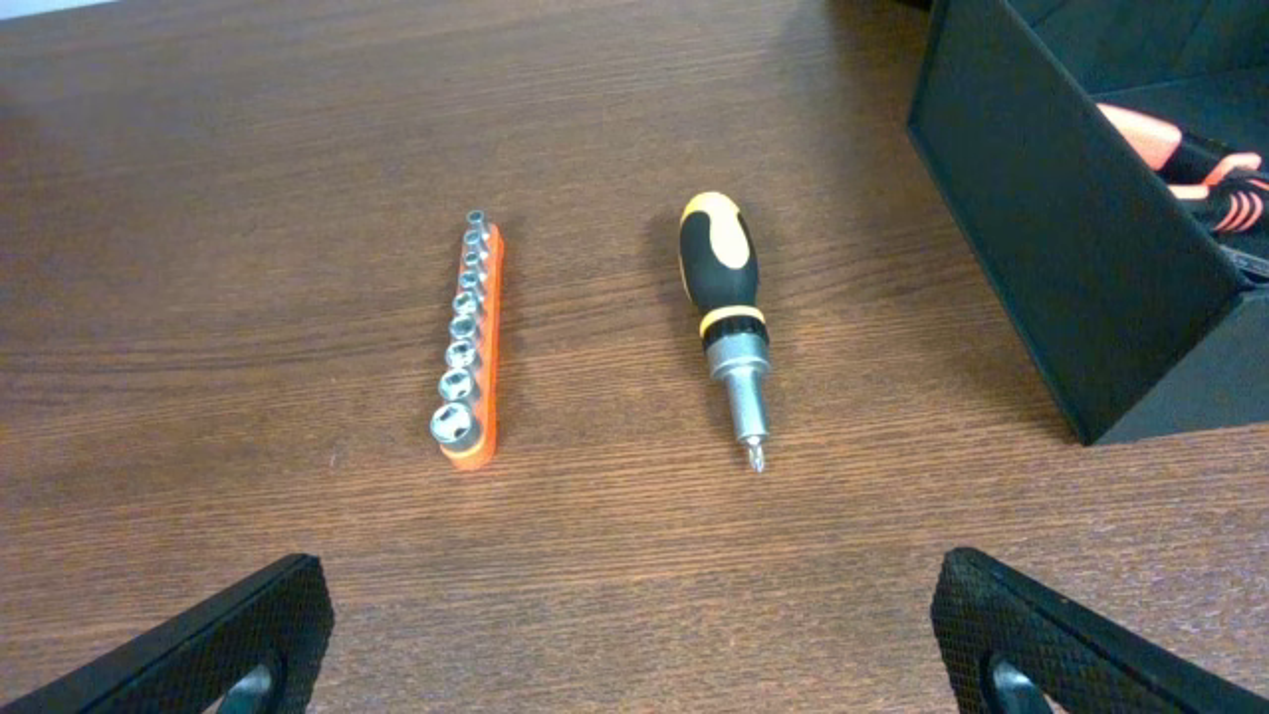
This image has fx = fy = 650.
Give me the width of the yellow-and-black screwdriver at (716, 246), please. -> 22 mm.
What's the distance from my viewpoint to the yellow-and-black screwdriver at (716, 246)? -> 248 mm.
